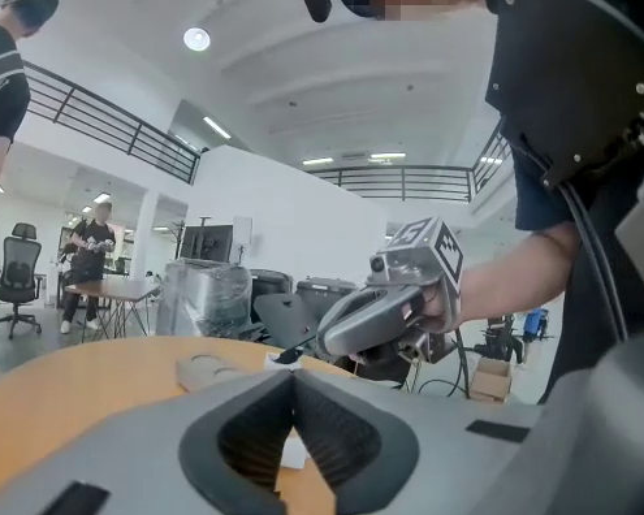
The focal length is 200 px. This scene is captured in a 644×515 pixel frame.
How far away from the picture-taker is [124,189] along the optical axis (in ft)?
11.82

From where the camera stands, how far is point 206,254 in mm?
3733

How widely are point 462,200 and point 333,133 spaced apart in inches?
225.97

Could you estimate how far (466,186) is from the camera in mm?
5079

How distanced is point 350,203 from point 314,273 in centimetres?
148.6

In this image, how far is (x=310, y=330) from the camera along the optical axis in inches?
62.37

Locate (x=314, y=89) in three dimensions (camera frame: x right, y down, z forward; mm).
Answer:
(-85, -5894, 5659)

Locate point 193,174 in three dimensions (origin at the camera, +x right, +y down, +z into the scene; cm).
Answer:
(-403.8, -272.2, 517.9)

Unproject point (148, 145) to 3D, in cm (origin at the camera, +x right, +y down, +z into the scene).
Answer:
(-448.5, -311.9, 359.3)

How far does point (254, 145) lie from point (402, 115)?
6.01 meters

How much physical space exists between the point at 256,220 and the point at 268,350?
11.906ft

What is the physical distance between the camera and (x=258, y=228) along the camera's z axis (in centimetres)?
415.3

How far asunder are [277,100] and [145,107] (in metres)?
4.63

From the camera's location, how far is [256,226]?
13.687 ft

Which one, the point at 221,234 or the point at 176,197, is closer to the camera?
the point at 221,234

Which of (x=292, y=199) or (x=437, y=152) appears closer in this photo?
(x=292, y=199)

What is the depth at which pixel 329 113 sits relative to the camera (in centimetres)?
673.0

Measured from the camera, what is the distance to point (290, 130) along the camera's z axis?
7.77 metres

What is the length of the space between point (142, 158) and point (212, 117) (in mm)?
2980

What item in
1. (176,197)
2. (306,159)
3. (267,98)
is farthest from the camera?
(306,159)

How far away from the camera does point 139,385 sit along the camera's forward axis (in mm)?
414

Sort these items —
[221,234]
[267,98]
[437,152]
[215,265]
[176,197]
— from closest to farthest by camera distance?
[215,265] < [221,234] < [176,197] < [267,98] < [437,152]

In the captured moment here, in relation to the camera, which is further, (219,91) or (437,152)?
(437,152)
